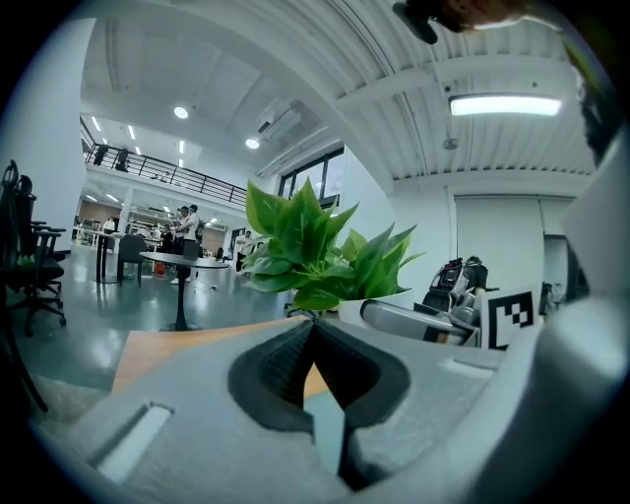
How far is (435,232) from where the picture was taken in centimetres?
209.0

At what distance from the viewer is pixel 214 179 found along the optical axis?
502.9 cm

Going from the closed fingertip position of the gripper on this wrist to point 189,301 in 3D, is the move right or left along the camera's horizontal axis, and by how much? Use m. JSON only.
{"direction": "left", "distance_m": 1.896}

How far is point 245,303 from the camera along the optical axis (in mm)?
2360

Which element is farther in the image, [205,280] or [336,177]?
[336,177]

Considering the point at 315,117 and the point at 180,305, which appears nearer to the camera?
the point at 180,305

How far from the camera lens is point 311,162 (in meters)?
5.06

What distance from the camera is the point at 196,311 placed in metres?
1.59

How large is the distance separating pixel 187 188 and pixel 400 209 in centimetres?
674.2

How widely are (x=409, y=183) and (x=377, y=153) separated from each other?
3.402 ft

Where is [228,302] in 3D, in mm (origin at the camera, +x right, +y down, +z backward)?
(-1437, 894, -2217)

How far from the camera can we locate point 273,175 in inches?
248.10

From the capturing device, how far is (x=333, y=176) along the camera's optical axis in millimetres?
4316

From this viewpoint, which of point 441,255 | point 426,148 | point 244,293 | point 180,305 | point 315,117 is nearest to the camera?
point 180,305

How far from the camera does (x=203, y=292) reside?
230.1 cm

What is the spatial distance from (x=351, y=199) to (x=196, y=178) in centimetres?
582.5

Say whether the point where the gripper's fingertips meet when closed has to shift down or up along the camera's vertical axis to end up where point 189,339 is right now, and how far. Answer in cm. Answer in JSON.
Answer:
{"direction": "down", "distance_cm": 33.3}

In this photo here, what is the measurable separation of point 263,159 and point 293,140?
1.97 meters

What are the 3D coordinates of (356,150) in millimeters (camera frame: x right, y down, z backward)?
(551, -1302, -1694)

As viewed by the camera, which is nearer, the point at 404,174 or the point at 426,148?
the point at 426,148

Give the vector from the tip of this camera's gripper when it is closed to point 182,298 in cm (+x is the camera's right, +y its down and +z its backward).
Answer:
(-119.5, 39.1, -93.2)

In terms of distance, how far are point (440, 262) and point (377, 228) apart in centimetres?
130.0

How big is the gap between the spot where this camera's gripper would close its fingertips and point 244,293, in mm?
3281

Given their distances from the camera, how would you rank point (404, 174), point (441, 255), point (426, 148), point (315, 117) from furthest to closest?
point (315, 117) > point (404, 174) > point (441, 255) > point (426, 148)

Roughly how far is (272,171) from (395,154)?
5686mm

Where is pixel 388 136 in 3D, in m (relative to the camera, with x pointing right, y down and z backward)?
(0.977, -1.505, -1.572)

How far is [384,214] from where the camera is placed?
274.6 cm
